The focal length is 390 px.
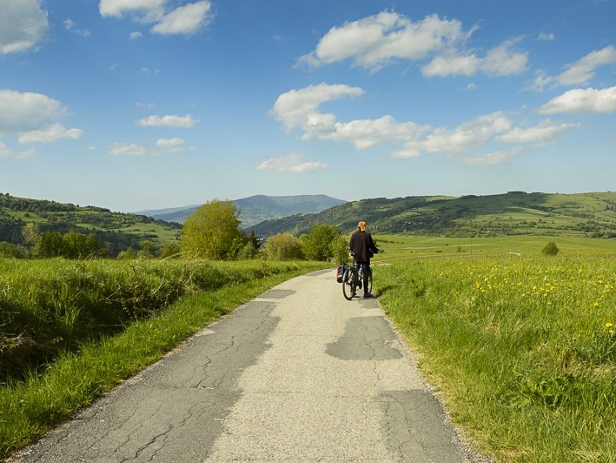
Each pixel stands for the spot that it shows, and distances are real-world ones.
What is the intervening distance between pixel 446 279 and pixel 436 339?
5915 millimetres

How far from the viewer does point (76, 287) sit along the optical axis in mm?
8172

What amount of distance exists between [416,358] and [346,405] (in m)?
2.31

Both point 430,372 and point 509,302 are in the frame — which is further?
point 509,302

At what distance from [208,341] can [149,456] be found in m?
4.14

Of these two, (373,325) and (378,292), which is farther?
(378,292)

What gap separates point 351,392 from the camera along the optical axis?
5282 millimetres

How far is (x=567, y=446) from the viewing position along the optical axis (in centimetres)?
356

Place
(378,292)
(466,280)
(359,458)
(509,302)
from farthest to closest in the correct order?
(378,292) → (466,280) → (509,302) → (359,458)

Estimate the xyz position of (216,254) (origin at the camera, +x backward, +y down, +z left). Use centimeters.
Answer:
(-5763, 342, 1335)

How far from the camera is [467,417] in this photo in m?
4.37

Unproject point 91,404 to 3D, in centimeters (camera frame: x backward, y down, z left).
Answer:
(-486, 213, 266)

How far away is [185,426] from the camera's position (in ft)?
14.1

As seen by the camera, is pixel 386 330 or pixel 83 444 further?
pixel 386 330

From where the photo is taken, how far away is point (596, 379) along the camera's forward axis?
4.80 m

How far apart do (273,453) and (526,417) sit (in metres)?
2.63

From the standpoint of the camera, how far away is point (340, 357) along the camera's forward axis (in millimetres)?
6872

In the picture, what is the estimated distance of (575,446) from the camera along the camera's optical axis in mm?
3548

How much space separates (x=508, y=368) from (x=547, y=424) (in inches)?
60.5

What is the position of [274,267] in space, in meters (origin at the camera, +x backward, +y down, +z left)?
(-27.90, 2.58, 2.34)

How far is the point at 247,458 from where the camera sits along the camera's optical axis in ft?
11.9

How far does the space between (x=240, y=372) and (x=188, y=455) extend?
2347 millimetres

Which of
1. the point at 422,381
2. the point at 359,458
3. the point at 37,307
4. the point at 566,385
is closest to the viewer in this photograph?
the point at 359,458
